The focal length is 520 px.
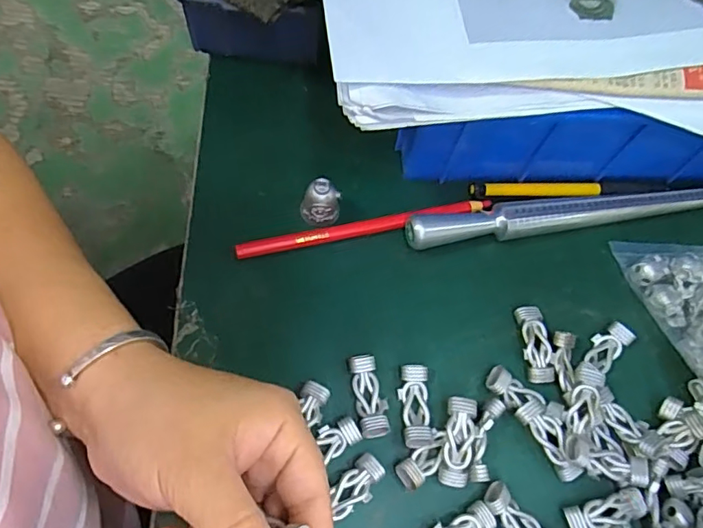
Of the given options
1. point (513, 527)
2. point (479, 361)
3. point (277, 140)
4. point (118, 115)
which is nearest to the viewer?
point (513, 527)

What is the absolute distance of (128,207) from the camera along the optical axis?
1188 mm

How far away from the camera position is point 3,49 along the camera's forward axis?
55.19 inches

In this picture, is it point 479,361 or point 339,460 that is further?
point 479,361

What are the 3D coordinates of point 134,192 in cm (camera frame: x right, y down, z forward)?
(-49.3, -16.1, 118.5)

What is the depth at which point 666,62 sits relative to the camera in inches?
10.90

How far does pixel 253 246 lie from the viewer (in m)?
0.321

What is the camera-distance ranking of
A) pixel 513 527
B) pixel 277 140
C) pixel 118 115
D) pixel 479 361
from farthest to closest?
pixel 118 115 > pixel 277 140 > pixel 479 361 > pixel 513 527

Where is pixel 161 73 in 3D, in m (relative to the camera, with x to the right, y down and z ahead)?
(-0.503, -0.504, 1.381)

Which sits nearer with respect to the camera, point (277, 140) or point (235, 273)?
point (235, 273)

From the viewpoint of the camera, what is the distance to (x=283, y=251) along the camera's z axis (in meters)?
0.327

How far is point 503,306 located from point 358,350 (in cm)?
9.5

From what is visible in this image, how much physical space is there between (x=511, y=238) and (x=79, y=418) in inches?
10.37

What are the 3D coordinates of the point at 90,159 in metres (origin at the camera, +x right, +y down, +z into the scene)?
(-0.607, -0.242, 1.213)

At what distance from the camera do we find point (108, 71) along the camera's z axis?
4.477ft

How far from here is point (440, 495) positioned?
0.918 ft

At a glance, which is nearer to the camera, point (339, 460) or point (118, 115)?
point (339, 460)

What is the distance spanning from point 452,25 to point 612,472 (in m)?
0.255

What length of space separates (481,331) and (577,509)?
10.7cm

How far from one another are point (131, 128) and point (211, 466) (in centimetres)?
125.8

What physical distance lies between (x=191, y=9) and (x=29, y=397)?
0.266m

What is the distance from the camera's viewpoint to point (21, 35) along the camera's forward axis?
4.685 ft

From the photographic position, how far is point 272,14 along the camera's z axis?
0.332 m
